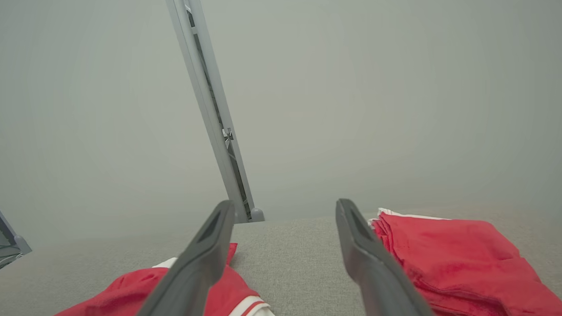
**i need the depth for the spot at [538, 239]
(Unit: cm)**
Roughly 31.2 cm

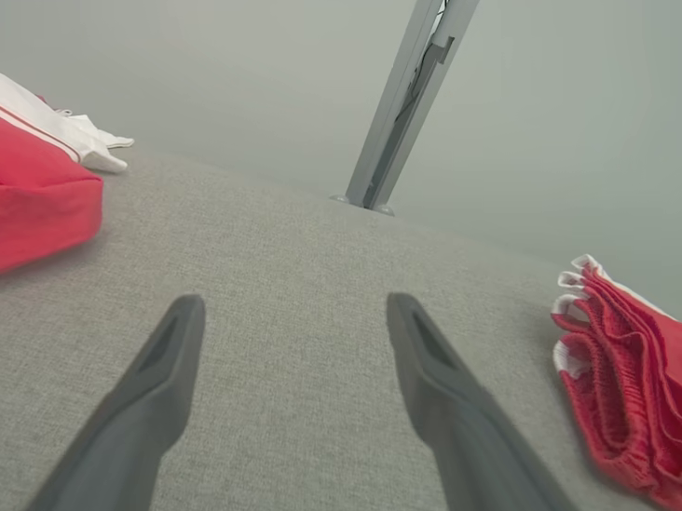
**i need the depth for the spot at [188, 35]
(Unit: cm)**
Roughly 59.9 cm

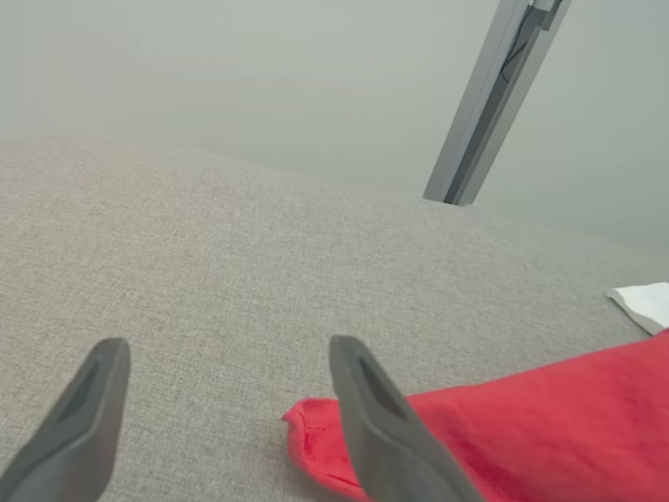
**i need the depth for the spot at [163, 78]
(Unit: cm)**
Roughly 66.9 cm

